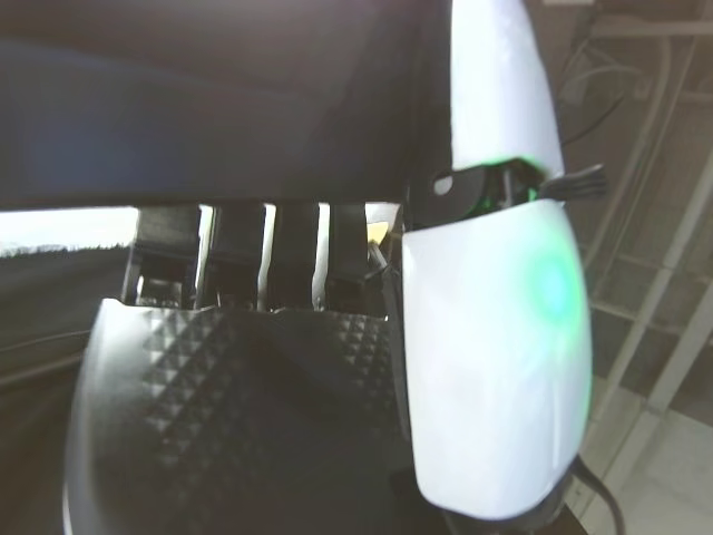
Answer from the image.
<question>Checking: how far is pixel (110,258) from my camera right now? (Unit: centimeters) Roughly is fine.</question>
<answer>~41 cm</answer>
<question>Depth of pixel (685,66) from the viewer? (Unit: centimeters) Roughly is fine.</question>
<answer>~163 cm</answer>
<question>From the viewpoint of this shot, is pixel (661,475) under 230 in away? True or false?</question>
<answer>True</answer>
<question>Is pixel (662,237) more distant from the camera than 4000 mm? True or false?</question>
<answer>False</answer>
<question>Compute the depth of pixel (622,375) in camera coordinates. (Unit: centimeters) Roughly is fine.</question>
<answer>~221 cm</answer>
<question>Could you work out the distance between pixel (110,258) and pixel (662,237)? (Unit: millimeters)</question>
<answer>~2459 mm</answer>
